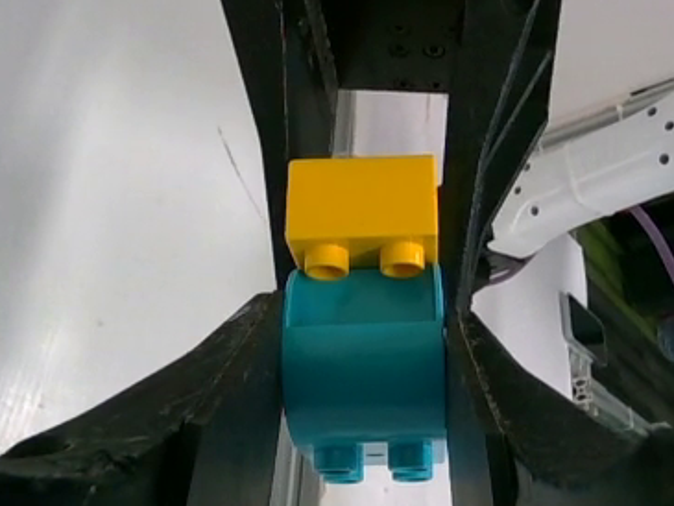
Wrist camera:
In this image, the depth of the spot at <185, 34> is roughly 56.8 cm.
From the viewpoint of this photo, the spot at <178, 111> is 53.8 cm away.
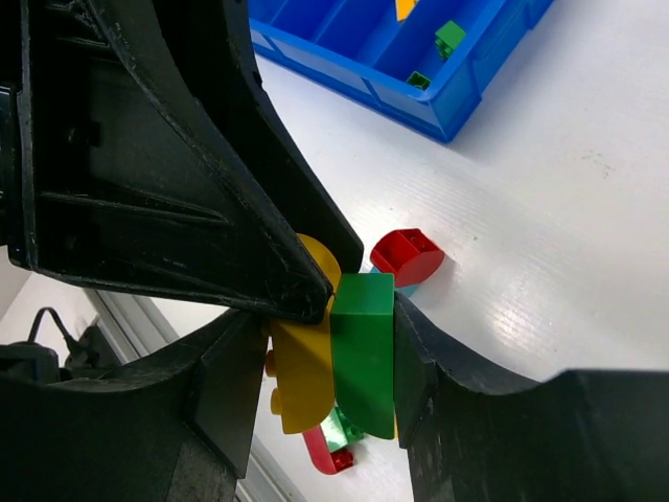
In this image, the depth of the spot at <485, 212> is roughly 36.3 cm.
From the viewpoint of this photo, the spot at <208, 220> is 11.1 cm away.
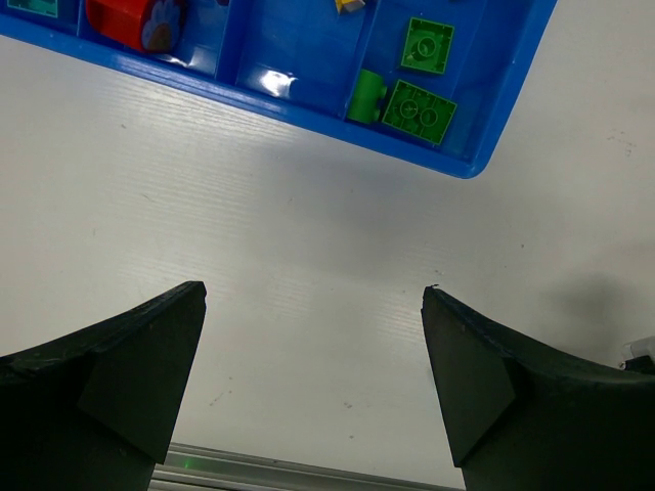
In this image, the depth of the spot at <571, 166> is roughly 33.1 cm.
From the viewpoint of this photo, the spot at <177, 169> is 32.0 cm away.
